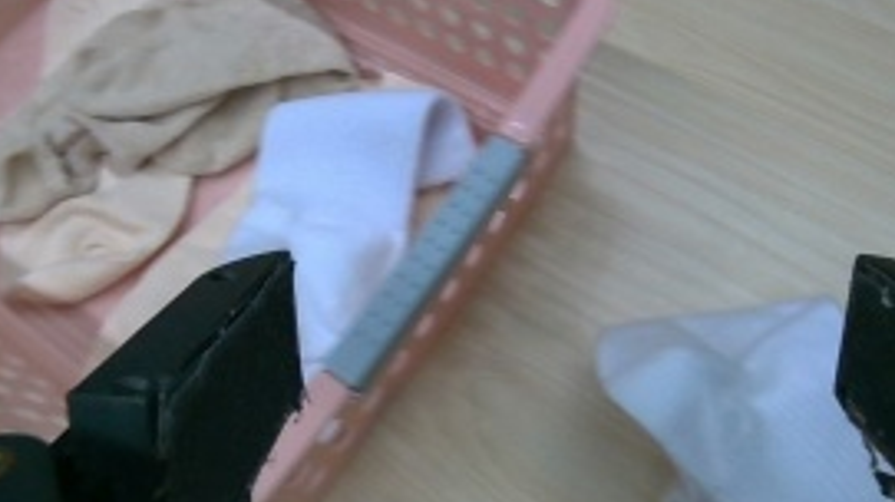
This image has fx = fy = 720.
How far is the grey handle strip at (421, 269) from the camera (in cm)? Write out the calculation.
True size ≈ 7.9 cm
Edge pixels: (341, 379), (516, 142)
Size in the image = sqrt((516 - 341)^2 + (379 - 142)^2) = 295 px
Depth = focal length * true size / size in the image = 720 * 7.9 / 295 = 19.3 cm
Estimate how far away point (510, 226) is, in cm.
27.2
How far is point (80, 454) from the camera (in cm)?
6.3
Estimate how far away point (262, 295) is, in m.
0.083
